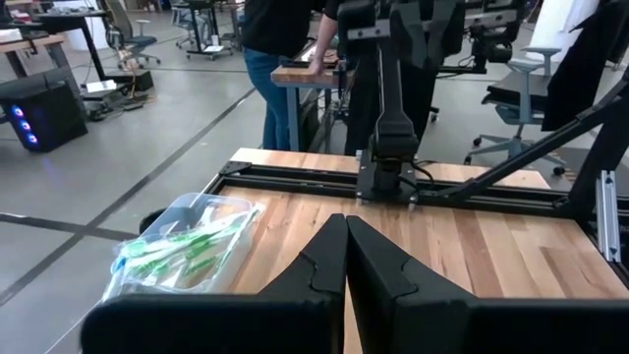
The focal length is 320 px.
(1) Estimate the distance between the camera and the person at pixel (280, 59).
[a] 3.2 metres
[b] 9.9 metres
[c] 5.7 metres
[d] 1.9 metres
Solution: [d]
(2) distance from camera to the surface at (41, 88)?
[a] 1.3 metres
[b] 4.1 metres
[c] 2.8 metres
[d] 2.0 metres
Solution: [c]
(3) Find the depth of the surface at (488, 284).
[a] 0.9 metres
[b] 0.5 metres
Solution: [b]
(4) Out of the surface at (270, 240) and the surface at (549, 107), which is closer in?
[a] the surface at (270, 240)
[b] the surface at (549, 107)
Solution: [a]
